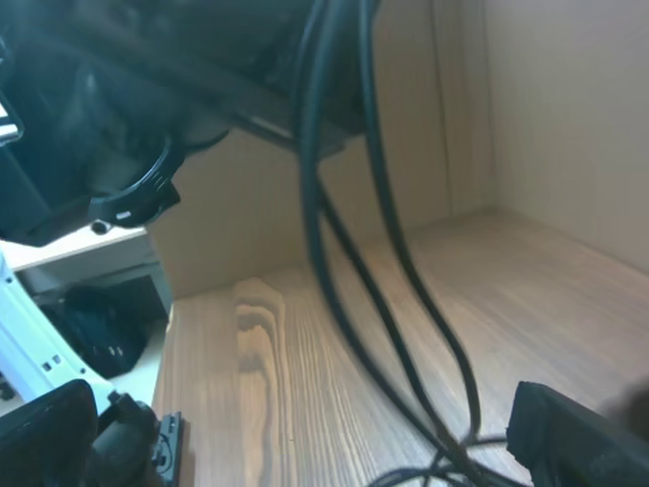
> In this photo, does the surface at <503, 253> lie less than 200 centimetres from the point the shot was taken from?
yep
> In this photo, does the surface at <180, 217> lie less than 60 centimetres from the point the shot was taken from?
nope
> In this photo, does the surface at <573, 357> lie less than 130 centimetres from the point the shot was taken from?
yep
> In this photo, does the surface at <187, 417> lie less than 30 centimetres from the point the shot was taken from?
nope
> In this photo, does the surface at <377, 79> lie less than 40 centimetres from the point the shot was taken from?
nope
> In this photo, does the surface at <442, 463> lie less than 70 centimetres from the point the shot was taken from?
yep
